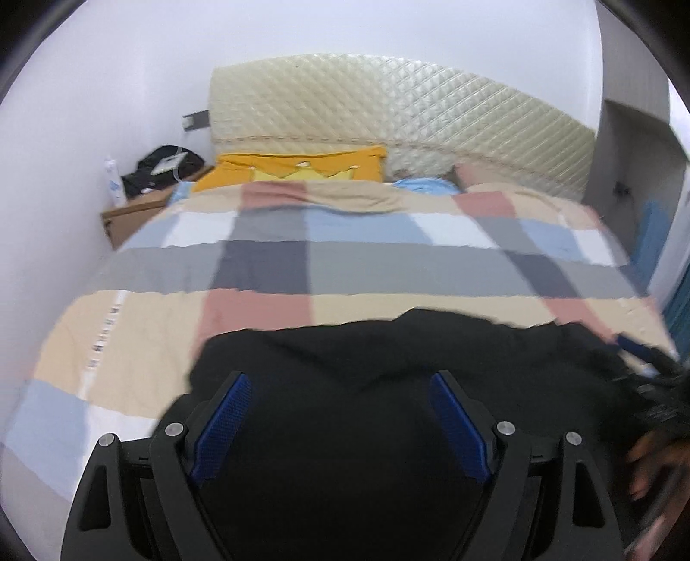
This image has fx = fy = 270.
Query: Depth ordering question: the spot at pixel 392,115 in front of the spot at pixel 280,191 relative to the camera? Return a boolean.
Result: false
Query: At what distance from the camera does the spot at pixel 421,117 appear?
Result: around 77.5 cm
Query: Is the spot at pixel 437,397 farther from the camera than the spot at pixel 391,426, or is it the other way around?
Result: the spot at pixel 391,426
